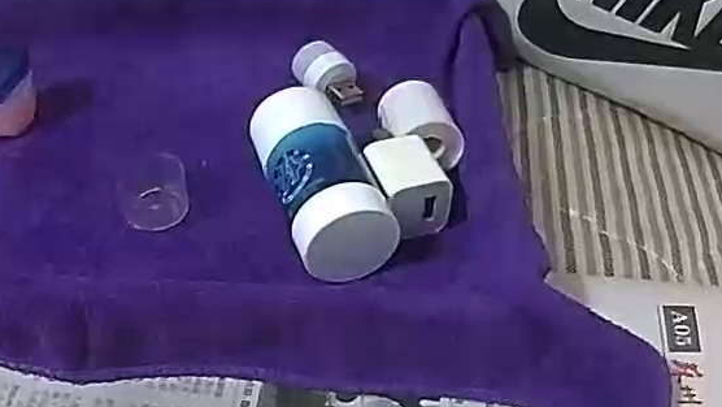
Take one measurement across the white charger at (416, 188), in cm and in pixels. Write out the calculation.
Real span: about 3.9 cm
Edge pixels: (392, 138), (437, 232)
Span in the image = sqrt((437 - 392)^2 + (232 - 138)^2) = 104 px
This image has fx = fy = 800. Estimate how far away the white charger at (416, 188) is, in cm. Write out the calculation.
Distance = focal length * real span / span in the image = 800 * 3.9 / 104 = 30.0 cm
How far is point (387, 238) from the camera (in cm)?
27.8
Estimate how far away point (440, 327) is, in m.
0.24
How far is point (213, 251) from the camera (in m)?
0.30
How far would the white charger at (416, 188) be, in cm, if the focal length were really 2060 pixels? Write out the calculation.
Distance = focal length * real span / span in the image = 2060 * 3.9 / 104 = 77.2 cm
